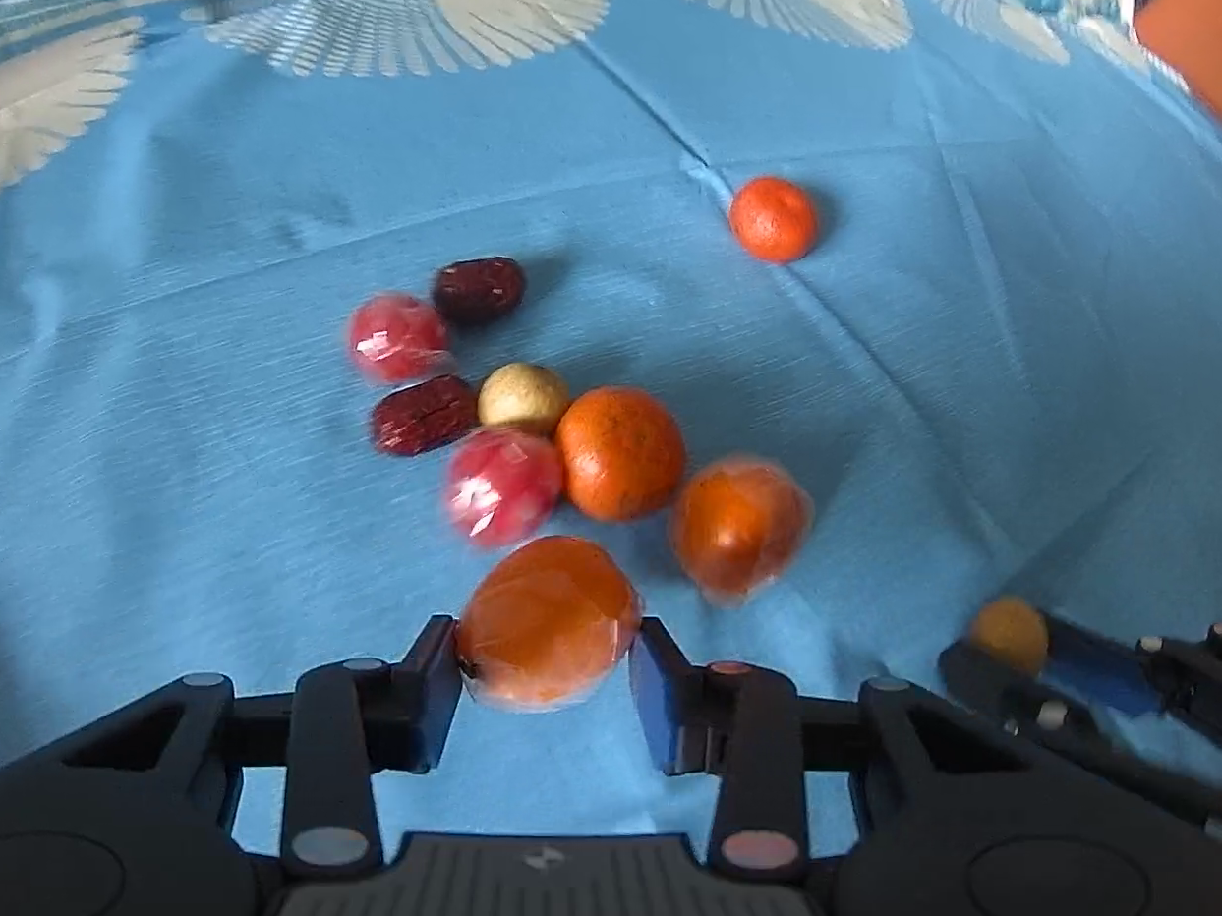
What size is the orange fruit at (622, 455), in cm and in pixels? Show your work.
Real span ≈ 3.6 cm
Opposite edges: (610, 386), (633, 518)
Span in pixels = √((633 - 610)² + (518 - 386)²) = 134 px
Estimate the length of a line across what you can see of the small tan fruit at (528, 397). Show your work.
Real span ≈ 2.5 cm
Opposite edges: (480, 390), (567, 404)
Span in pixels = √((567 - 480)² + (404 - 390)²) = 88 px
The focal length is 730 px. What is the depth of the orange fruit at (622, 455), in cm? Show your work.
Depth = focal length · real span / span in pixels = 730 · 3.6 / 134 = 19.6 cm
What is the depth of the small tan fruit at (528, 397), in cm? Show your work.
Depth = focal length · real span / span in pixels = 730 · 2.5 / 88 = 20.7 cm
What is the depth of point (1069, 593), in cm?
21.1
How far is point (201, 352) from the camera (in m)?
0.226
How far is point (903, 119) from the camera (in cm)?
37.6
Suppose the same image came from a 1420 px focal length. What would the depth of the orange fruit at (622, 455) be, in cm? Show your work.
Depth = focal length · real span / span in pixels = 1420 · 3.6 / 134 = 38.1 cm
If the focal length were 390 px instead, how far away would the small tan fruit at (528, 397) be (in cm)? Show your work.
Depth = focal length · real span / span in pixels = 390 · 2.5 / 88 = 11.1 cm
